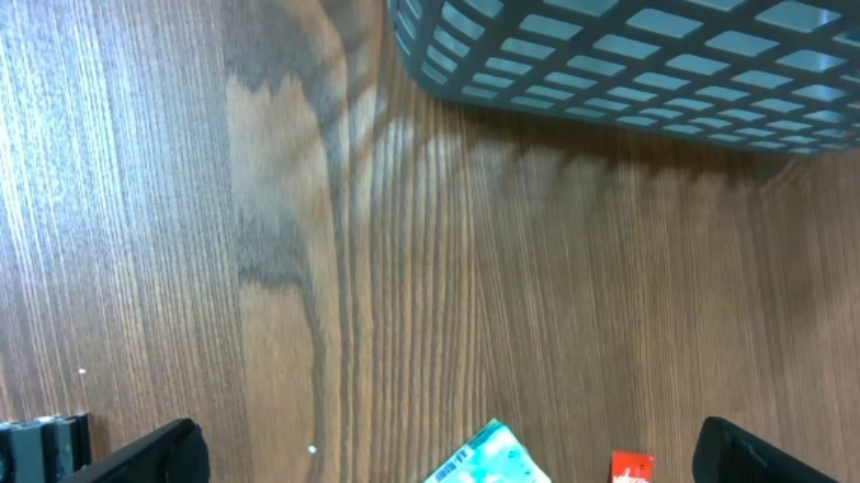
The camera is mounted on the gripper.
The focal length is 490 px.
How far is the grey basket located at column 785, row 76 displaced sideways from the gripper fingers, in inches? Answer in a sentence.
Taken left-right from the claw, the grey basket is located 5.8 inches right.
How far in front of the tool tip does the grey basket sit along the approach axis, ignoring sideways offset, in inches? Answer in a sentence.
Ignoring sideways offset, the grey basket is ahead of the fingertips along the gripper's pointing direction by 6.4 inches.
How far up or down in the gripper frame must the TCP shift to be aligned with the grey basket, in inches? Answer in a sentence.
In tool coordinates, the vertical delta from the gripper's pointing axis to the grey basket is 2.2 inches up.
